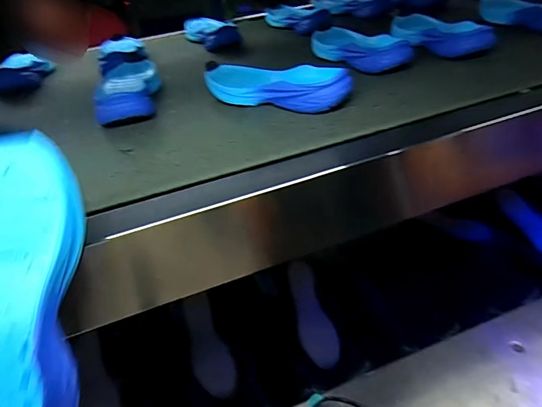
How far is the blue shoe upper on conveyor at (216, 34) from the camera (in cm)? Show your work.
Edge pixels: (183, 29), (241, 40)
Real size ≈ 13.5 cm
Size in the image = √((241 − 183)² + (40 − 29)²) = 59 px
Focal length ≈ 390 px
Distance = focal length × real size ÷ size in the image = 390 × 13.5 ÷ 59 = 89.2 cm
